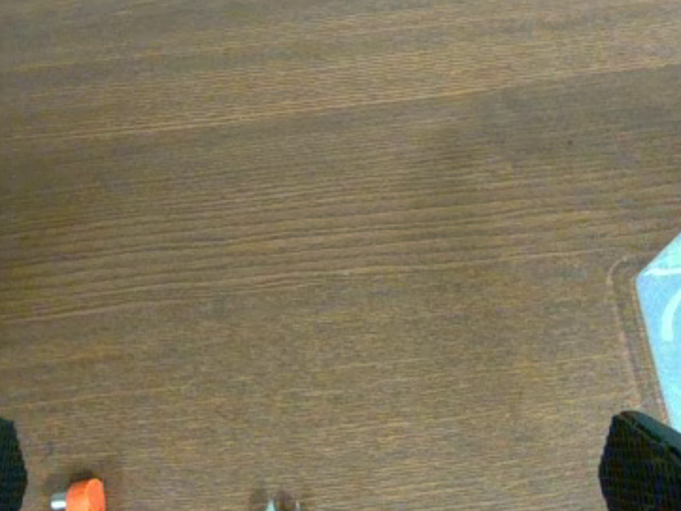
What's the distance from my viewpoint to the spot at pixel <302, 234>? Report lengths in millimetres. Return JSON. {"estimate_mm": 332}
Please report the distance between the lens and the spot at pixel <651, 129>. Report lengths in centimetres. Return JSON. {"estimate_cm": 33.7}
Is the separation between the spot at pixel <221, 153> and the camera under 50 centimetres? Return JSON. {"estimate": true}
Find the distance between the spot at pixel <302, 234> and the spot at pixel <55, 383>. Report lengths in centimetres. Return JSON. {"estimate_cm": 15.1}
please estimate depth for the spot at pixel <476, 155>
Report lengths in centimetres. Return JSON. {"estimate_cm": 34.0}
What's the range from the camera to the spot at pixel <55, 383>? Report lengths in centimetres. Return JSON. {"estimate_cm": 31.6}
